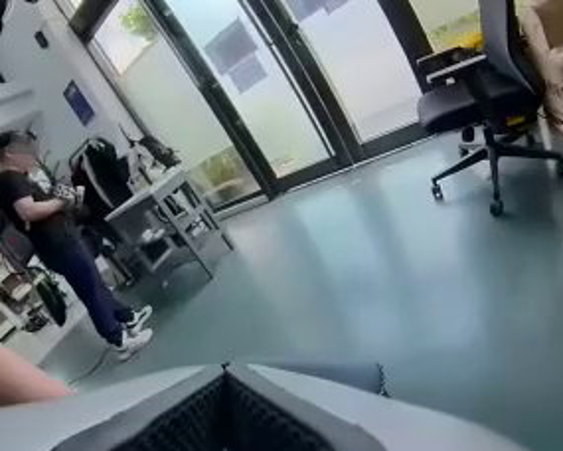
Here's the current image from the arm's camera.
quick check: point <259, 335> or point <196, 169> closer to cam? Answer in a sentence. It looks like point <259, 335> is nearer.
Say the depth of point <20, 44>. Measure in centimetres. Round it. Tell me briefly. Somewhere near 230 centimeters.
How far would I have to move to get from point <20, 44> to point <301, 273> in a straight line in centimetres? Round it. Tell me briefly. 391 centimeters
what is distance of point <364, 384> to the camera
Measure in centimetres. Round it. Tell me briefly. Roughly 47 centimeters.
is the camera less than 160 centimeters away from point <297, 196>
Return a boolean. false
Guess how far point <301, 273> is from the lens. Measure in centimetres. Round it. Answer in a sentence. I'd estimate 166 centimeters.
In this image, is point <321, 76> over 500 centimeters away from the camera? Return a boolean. false
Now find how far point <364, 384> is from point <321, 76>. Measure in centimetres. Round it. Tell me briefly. Somewhere around 222 centimeters.
